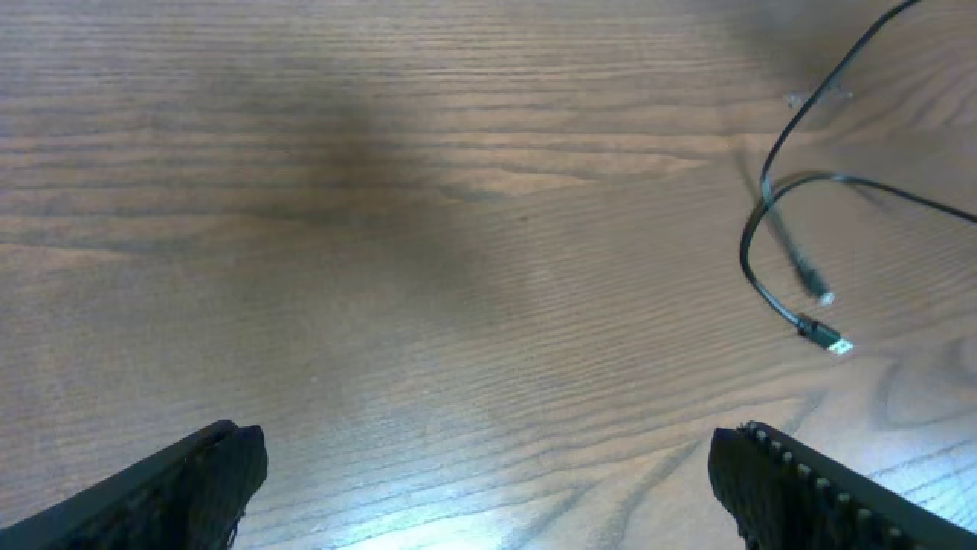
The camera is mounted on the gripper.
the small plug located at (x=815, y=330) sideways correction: Right 235 millimeters.
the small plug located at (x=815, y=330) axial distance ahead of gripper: 234 millimeters.
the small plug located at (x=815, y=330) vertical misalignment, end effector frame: Down 122 millimeters.
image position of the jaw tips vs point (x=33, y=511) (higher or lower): Higher.
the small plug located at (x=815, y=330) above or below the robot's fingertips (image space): Above.
